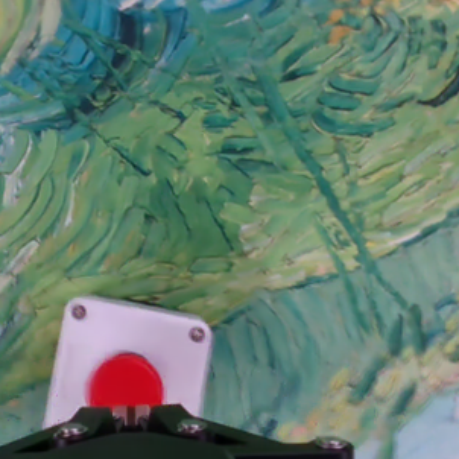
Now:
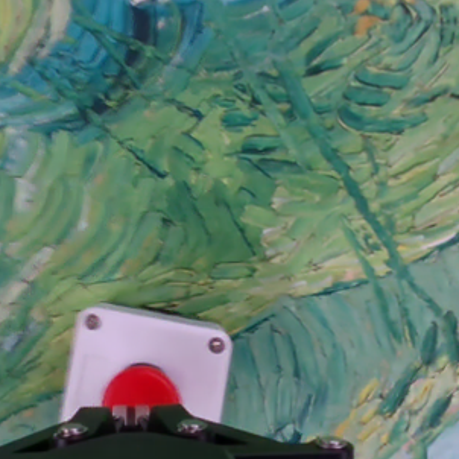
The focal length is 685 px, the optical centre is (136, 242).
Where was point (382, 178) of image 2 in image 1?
[352, 178]
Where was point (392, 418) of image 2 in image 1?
[362, 406]
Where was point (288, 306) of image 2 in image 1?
[263, 299]
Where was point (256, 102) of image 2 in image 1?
[235, 105]
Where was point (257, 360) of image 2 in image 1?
[234, 351]
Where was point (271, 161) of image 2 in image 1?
[249, 161]
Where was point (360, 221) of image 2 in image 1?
[332, 218]
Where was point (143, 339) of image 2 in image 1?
[127, 329]
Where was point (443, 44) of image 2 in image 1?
[410, 54]
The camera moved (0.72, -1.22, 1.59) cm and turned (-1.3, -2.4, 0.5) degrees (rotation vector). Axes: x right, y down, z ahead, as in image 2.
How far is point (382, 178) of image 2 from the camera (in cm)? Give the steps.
Match in image 1: (352, 178)
Lens distortion: small
Without the rotation = (352, 178) rotated by (1.3, 2.4, -0.5) degrees = (384, 159)
Disparity in y = 159 - 178 = -19 px
Pixels from centre = 159 - 242 = -83 px
Depth = (focal length * move down - pixels from centre * move ahead) / disparity = (685 * (-1.22) - (-83) * 1.59) / (-19) = (-835.7 - (-131.97)) / (-19) = -703.73 / (-19) = 37.0 cm
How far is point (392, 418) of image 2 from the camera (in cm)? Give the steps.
Match in image 1: (362, 406)
Lens distortion: small
Without the rotation = (362, 406) rotated by (1.3, 2.4, -0.5) degrees = (394, 390)
Disparity in y = 390 - 418 = -28 px
Pixels from centre = 390 - 242 = 148 px
Depth = (focal length * move down - pixels from centre * move ahead) / disparity = (685 * (-1.22) - 148 * 1.59) / (-28) = (-835.7 - 235.32) / (-28) = -1071.02 / (-28) = 38.3 cm
